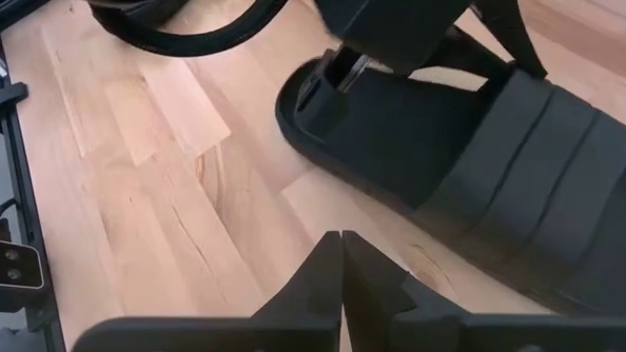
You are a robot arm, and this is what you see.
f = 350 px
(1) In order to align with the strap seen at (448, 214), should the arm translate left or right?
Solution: right
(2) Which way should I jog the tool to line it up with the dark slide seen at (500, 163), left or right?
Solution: right
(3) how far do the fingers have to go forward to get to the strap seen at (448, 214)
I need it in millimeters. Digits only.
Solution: 70
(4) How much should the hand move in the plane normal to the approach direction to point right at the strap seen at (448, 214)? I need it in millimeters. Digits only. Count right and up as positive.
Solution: 61, -24
